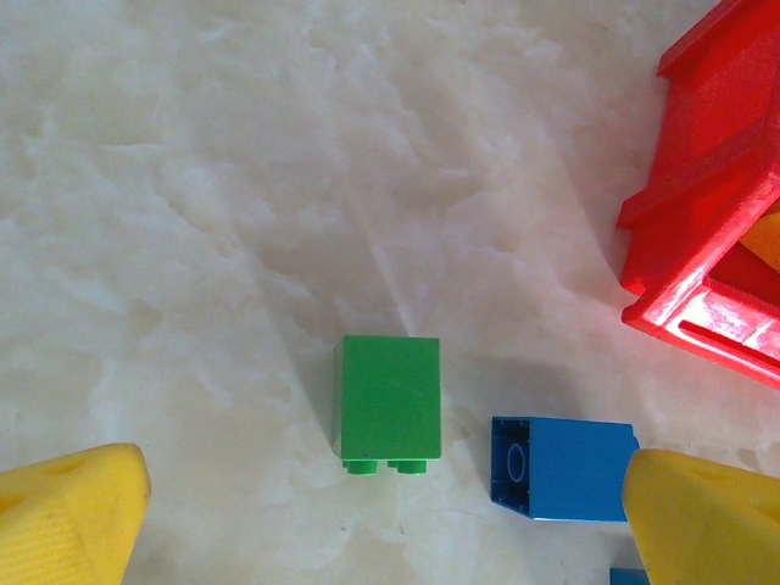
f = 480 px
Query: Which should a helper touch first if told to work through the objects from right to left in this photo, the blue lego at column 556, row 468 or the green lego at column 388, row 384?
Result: the blue lego
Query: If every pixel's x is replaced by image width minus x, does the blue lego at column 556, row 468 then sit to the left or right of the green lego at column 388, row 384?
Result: left
